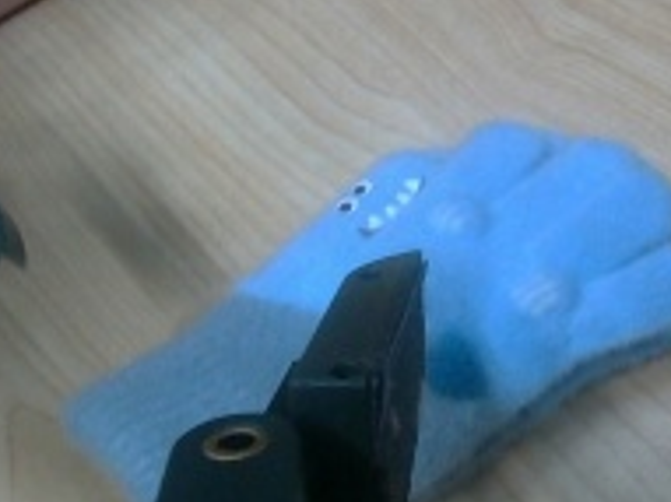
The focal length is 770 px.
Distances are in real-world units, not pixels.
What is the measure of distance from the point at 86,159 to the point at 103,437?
12.5 centimetres

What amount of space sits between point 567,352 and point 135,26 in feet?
0.64

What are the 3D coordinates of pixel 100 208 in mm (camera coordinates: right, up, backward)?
(-65, 12, -237)

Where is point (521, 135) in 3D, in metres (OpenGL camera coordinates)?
(0.049, 0.031, -0.199)

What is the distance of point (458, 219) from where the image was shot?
0.19 m

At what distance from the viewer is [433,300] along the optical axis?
17.3cm

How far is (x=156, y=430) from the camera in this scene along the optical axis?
0.14 metres

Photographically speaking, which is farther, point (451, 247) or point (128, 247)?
point (128, 247)

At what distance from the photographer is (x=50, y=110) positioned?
0.874 ft

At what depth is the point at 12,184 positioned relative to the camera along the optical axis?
0.25 m

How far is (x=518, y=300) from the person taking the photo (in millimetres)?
167

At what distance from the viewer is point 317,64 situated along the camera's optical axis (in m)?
0.25

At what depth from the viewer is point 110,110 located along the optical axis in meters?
0.26

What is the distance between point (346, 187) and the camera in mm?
216

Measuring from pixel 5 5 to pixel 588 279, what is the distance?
231 mm

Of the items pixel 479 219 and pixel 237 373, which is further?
pixel 479 219

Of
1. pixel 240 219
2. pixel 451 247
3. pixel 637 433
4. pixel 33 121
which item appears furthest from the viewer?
pixel 33 121

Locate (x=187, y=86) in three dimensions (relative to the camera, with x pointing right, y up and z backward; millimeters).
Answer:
(-45, 52, -256)

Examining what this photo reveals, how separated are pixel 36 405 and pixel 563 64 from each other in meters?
0.17

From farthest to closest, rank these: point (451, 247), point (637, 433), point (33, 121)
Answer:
point (33, 121) > point (451, 247) > point (637, 433)

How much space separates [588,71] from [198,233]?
120mm

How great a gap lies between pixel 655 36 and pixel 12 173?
198 mm

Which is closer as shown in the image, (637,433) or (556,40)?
(637,433)
